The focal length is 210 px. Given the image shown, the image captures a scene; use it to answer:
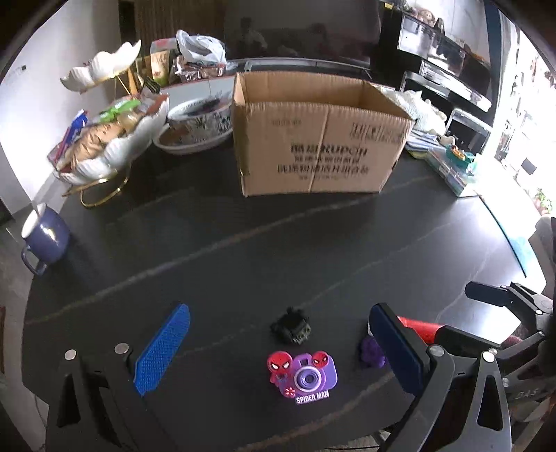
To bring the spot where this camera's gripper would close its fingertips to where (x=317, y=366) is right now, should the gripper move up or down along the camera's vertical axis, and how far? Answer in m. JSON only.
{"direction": "down", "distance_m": 0.081}

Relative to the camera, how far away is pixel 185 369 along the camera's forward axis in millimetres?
179

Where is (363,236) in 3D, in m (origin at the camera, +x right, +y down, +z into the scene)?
(0.119, -0.007, 0.284)

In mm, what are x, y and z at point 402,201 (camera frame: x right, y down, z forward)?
(222, -71, 332)

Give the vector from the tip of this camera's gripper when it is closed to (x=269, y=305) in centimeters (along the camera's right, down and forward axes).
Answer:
(-1.0, 3.5, 9.6)

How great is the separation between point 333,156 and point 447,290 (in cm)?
25.3

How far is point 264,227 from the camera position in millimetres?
287

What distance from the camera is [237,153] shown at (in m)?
0.250

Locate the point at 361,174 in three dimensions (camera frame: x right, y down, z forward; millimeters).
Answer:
(126, -102, 296)

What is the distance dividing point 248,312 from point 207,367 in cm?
7.6

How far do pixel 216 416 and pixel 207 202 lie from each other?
0.936ft

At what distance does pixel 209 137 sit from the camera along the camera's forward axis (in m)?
0.394

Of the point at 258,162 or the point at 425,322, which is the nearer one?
the point at 425,322

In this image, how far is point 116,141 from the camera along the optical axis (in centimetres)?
22.7

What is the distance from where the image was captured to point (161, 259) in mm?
252

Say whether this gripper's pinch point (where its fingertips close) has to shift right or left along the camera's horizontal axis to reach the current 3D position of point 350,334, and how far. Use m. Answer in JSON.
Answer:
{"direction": "right", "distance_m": 0.078}

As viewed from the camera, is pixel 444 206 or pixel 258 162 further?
pixel 444 206

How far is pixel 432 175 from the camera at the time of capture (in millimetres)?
397

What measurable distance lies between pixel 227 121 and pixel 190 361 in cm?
44.1

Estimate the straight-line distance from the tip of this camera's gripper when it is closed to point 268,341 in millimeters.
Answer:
101

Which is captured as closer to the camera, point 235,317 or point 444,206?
point 235,317

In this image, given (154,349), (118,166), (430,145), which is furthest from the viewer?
(430,145)

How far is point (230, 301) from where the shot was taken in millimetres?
227

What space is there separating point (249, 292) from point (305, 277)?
6.7cm

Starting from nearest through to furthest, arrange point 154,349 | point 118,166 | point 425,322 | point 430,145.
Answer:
point 154,349, point 425,322, point 118,166, point 430,145

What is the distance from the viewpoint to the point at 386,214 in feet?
1.023

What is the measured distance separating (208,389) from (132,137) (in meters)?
0.359
